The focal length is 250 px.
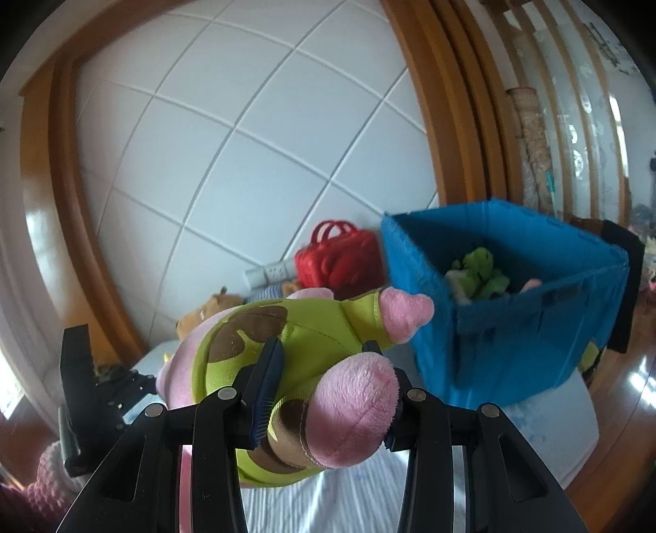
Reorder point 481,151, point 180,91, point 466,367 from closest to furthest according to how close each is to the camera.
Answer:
point 466,367, point 180,91, point 481,151

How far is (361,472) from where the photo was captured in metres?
0.343

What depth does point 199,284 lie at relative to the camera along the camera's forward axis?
0.960 m

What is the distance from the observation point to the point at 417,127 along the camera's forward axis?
873mm

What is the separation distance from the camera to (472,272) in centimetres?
64.1

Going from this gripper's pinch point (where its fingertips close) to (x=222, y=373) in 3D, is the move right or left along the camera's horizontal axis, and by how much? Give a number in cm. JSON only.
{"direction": "left", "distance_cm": 4.6}

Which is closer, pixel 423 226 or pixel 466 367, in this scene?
pixel 466 367

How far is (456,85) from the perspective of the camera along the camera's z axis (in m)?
0.676

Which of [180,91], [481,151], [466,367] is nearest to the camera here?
[466,367]

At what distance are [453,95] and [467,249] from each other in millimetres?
626

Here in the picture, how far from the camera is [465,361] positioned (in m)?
0.277

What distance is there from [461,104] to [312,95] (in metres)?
0.590

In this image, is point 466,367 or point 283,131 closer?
point 466,367

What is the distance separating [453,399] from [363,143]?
90.1cm

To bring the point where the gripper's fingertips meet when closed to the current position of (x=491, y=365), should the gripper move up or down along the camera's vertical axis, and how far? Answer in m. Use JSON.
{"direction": "down", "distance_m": 0.085}

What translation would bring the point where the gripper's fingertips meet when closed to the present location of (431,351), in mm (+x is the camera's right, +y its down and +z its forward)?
(151, 64, 194)

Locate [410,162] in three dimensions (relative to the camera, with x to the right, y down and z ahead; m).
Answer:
(0.363, -0.483, 0.923)

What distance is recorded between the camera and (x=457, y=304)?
246mm

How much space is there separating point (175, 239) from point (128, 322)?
1.486 feet

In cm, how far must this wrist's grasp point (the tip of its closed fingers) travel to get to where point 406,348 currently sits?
54.5

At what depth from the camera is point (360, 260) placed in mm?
834

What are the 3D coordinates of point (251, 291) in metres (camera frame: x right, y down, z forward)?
(-0.285, 0.046, 0.995)

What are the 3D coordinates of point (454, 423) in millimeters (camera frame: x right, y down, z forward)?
(41, 45, 62)

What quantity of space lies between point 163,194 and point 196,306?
491mm

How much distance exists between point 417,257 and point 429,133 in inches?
29.56

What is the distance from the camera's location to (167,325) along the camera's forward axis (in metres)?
0.994
